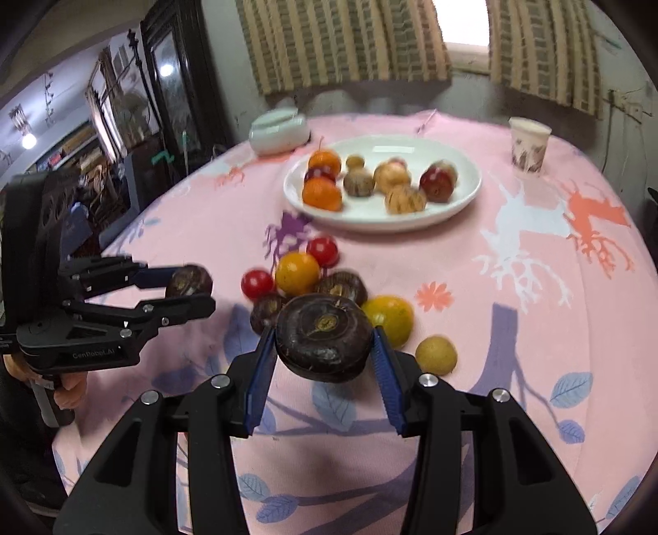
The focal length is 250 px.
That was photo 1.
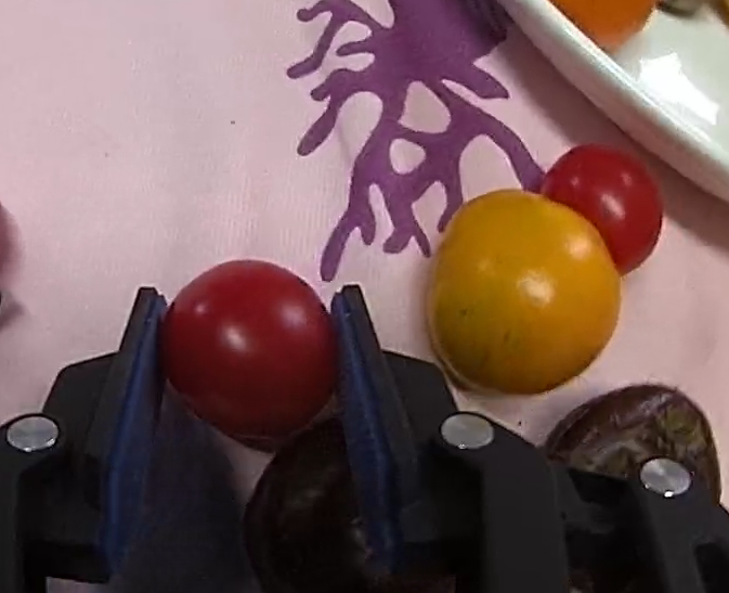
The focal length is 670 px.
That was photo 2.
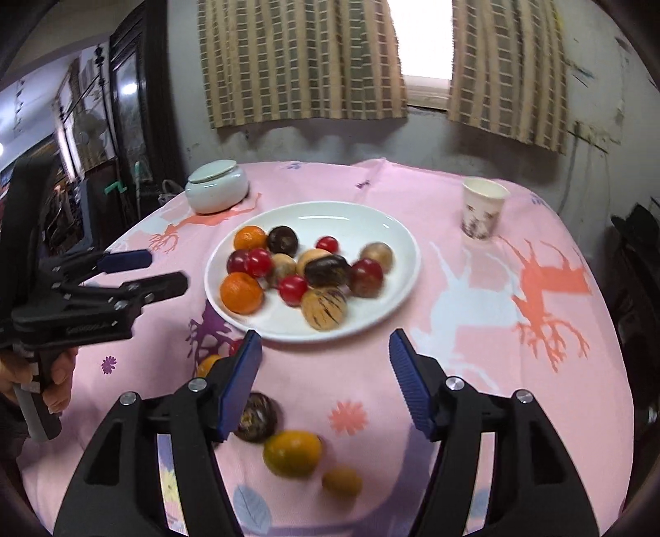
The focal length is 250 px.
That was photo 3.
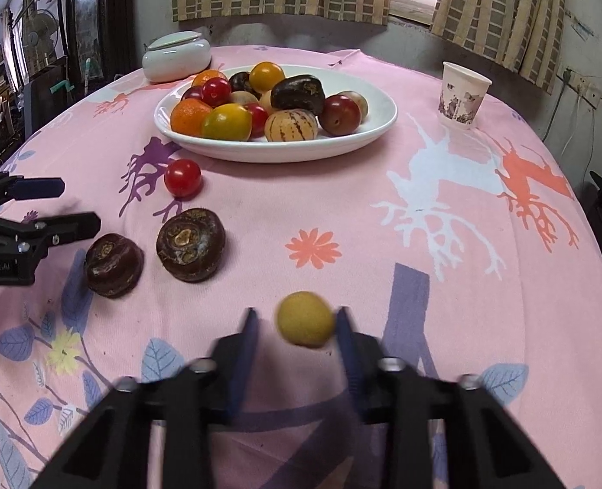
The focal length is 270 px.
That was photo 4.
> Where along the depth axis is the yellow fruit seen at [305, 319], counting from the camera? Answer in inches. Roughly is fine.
4 in.
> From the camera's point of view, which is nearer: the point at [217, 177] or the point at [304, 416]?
The point at [304, 416].
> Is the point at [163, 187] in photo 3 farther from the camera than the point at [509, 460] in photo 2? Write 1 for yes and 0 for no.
1
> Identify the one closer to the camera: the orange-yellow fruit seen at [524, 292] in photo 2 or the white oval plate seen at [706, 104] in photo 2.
The orange-yellow fruit.
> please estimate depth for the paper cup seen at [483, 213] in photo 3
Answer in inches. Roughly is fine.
11 in.
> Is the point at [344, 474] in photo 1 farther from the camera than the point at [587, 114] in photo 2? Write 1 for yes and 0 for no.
0
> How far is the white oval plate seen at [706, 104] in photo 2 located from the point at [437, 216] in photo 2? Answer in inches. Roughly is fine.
4 in.
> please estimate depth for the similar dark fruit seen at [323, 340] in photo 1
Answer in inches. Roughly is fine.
4 in.
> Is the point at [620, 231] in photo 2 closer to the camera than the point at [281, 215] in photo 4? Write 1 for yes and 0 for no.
1
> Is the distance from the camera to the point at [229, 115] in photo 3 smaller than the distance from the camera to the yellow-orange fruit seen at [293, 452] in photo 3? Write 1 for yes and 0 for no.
0
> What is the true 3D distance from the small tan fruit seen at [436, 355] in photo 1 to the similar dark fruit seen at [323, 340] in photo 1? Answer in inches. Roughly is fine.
3 in.
